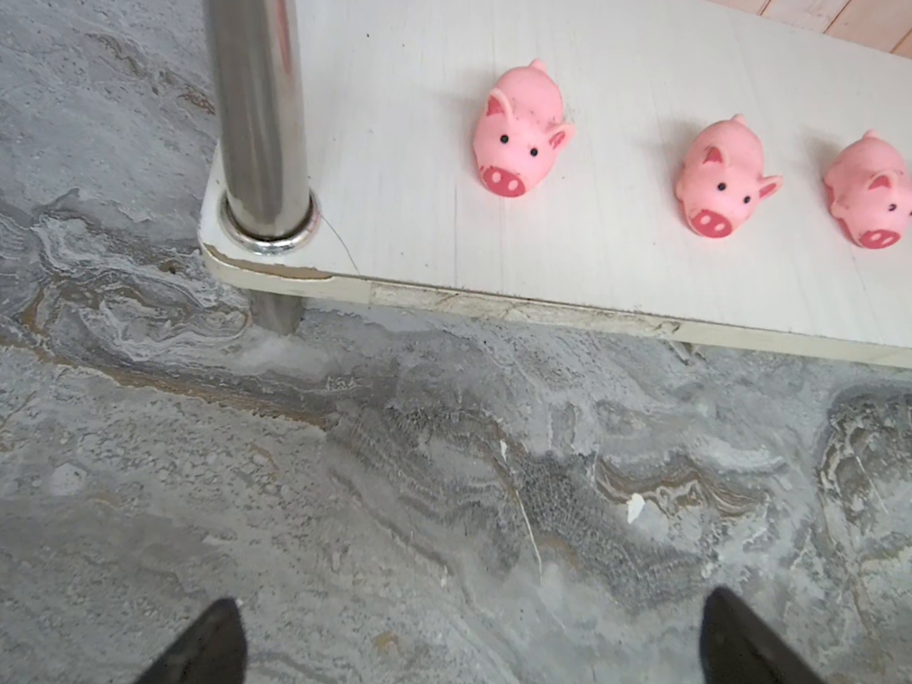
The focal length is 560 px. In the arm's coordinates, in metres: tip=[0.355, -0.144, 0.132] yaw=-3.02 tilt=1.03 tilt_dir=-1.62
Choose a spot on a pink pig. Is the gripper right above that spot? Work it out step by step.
Pink pig: at (875, 199)
Going straight down, the gripper lands at: (381, 637)
Gap right in the image ≈ 0.186 m
Gap up in the image ≈ 0.151 m
Image right, in the arm's axes = (cos(yaw), sin(yaw)) = (cos(-3.02), sin(-3.02)) = (-0.993, -0.121)
Image up, in the arm's axes = (-sin(yaw), cos(yaw)) = (0.121, -0.993)
Move = gap right × image right + gap up × image up = 0.186 × (-0.993, -0.121) + 0.151 × (0.121, -0.993) = (-0.166, -0.172) m
New position = tip + move = (0.355, -0.144) + (-0.166, -0.172) = (0.189, -0.316) m
Distance to move = √((-0.166)² + (-0.172)²) = 0.239 m
Lined up (within 0.02 m)? 0.239 ≥ 0.02, so no
